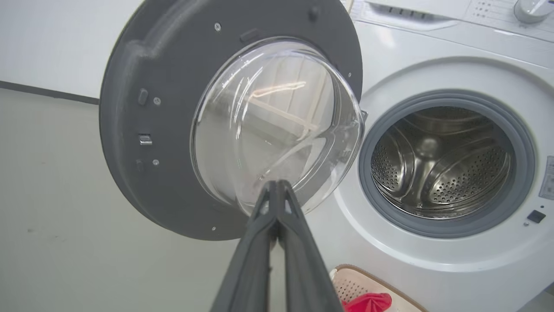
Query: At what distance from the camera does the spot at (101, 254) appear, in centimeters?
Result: Around 58.6 cm.
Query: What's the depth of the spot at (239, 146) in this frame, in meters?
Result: Around 0.285 m.
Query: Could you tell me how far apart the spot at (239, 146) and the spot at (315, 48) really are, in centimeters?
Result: Around 19.7 cm.
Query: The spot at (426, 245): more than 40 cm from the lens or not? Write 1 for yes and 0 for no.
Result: 1
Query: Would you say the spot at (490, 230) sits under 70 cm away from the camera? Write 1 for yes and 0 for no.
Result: 1
